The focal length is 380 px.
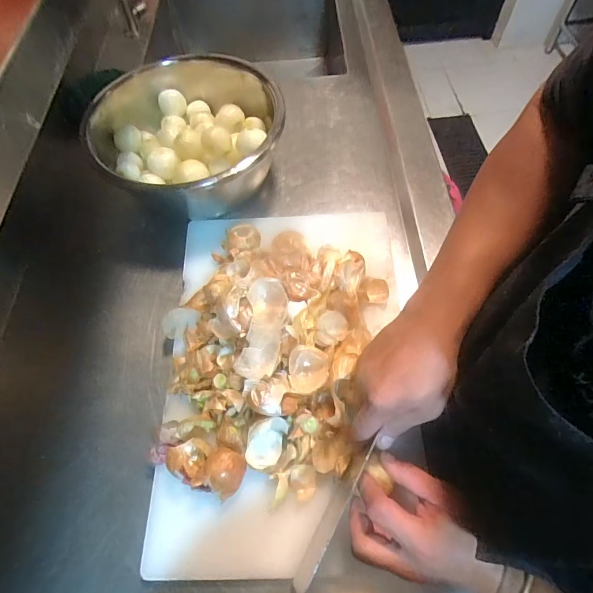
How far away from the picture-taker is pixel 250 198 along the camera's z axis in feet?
2.003

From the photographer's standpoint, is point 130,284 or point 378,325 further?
point 130,284

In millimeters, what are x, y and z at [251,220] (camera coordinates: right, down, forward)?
(-68, -114, 580)

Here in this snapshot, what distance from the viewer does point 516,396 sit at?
24.3cm

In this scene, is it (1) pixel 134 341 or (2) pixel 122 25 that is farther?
(2) pixel 122 25

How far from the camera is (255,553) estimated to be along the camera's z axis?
0.386 metres

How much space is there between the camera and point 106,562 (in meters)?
0.405

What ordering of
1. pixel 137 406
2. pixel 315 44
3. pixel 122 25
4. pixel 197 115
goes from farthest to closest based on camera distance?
pixel 315 44, pixel 122 25, pixel 197 115, pixel 137 406

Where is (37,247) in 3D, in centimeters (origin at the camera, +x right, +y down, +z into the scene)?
(-37.2, -7.1, 55.1)

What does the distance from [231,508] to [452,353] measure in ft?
0.916

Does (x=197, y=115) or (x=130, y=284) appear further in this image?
(x=197, y=115)

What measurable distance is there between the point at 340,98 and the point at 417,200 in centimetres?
31.3

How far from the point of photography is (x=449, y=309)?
0.342m

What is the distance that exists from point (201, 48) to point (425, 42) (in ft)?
4.642

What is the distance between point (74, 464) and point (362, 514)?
0.338m

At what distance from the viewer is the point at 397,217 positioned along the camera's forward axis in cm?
58.2

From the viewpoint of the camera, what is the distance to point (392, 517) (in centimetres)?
32.5

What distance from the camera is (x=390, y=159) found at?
2.228 feet

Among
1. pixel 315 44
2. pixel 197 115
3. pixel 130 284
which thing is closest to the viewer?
pixel 130 284

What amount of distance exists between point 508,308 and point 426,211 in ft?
1.053

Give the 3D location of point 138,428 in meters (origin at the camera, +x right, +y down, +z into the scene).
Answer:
(-0.192, 0.160, 0.468)

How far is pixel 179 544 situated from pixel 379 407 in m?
0.255

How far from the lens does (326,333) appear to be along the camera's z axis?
45.3 cm
